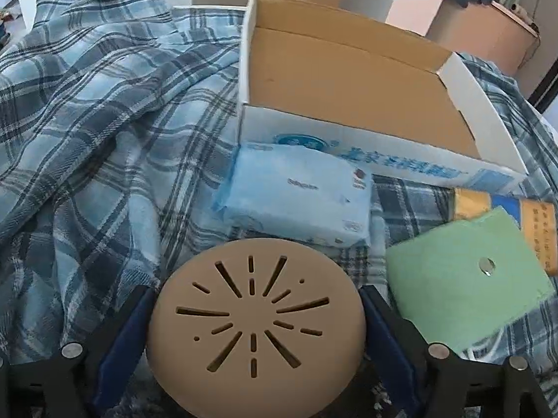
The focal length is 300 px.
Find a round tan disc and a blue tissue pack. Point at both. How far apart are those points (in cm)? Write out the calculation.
Round tan disc: pixel (256, 330), depth ≈ 9.5 cm
Blue tissue pack: pixel (300, 193), depth ≈ 14.5 cm
Offset across the image ≈ 5.2 cm
Depth offset = 14.5 − 9.5 = 5.0 cm
Total distance = √(offset across the image² + depth offset²) = √(5.2² + 5.0²) = 7.2 cm
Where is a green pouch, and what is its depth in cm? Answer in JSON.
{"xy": [446, 292], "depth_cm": 13.1}
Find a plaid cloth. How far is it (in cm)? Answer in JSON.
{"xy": [64, 185], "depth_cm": 13.8}
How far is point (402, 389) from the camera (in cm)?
6.6
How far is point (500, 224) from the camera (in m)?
0.141
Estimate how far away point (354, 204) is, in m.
0.146
